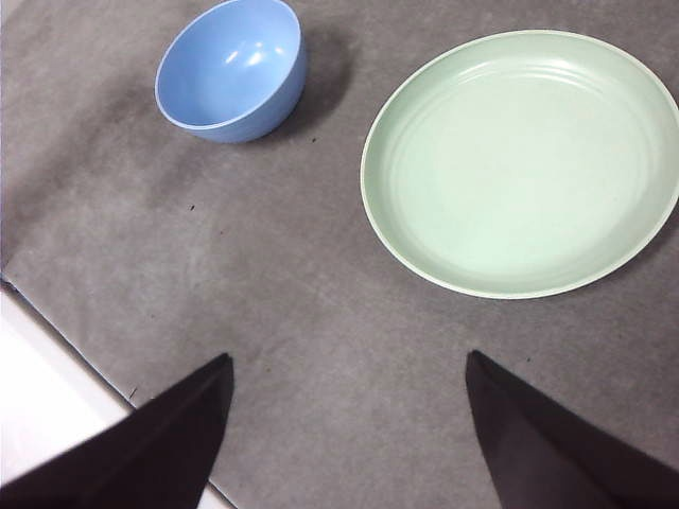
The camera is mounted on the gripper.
**sideways offset the green plate at (520,163) vs gripper
I need it in centimeters.**
right 12.0

**Quick check: fingertips to the green plate at (520,163), along the approach axis, how far in centimeters? Number only.**
23.1

**How much should the hand move in the plane at right angles to the fingers to point right at the blue bowl at (231,73) in centimeters?**
left 11.0, up 6.6

